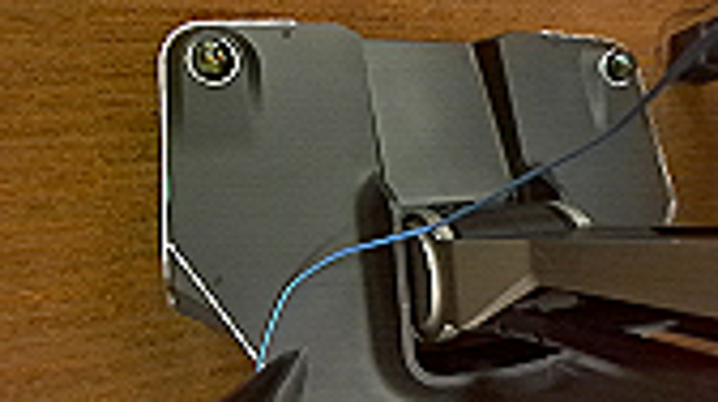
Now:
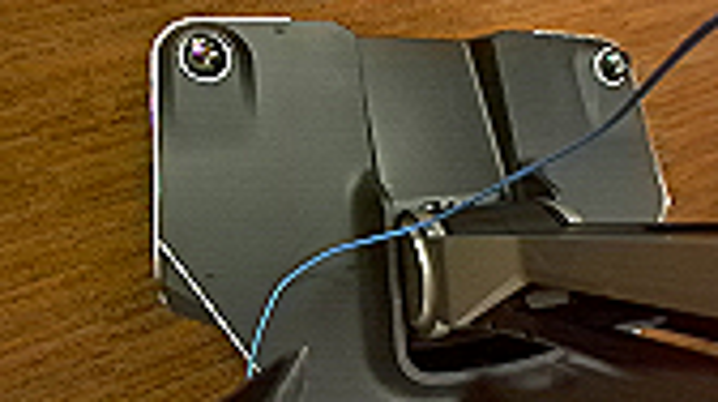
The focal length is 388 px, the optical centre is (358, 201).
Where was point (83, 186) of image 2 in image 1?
[102, 128]
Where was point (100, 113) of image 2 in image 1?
[133, 63]
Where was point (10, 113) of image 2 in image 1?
[49, 46]
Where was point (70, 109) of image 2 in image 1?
[106, 53]
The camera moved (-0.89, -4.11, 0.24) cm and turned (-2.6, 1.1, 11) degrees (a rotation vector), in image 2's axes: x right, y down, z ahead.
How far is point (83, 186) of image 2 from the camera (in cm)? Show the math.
In image 1: (102, 128)
Lens distortion: small
With the camera's turn undone = (102, 128) rotated by (2.6, -1.1, -11) degrees = (78, 161)
Parallax in y = 161 - 186 = -25 px
Pixels from centre = 161 - 201 = -40 px
Depth = (focal length · move down - pixels from centre · move ahead) / parallax = (388 · (-4.11) - (-40) · 0.24) / (-25) = (-1594.68 - (-9.6)) / (-25) = -1585.08 / (-25) = 63.4 cm
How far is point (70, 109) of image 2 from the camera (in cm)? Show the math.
In image 1: (106, 53)
Lens distortion: small
With the camera's turn undone = (106, 53) rotated by (2.6, -1.1, -11) degrees = (65, 84)
Parallax in y = 84 - 109 = -25 px
Pixels from centre = 84 - 201 = -117 px
Depth = (focal length · move down - pixels from centre · move ahead) / parallax = (388 · (-4.11) - (-117) · 0.24) / (-25) = (-1594.68 - (-28.08)) / (-25) = -1566.6 / (-25) = 62.7 cm
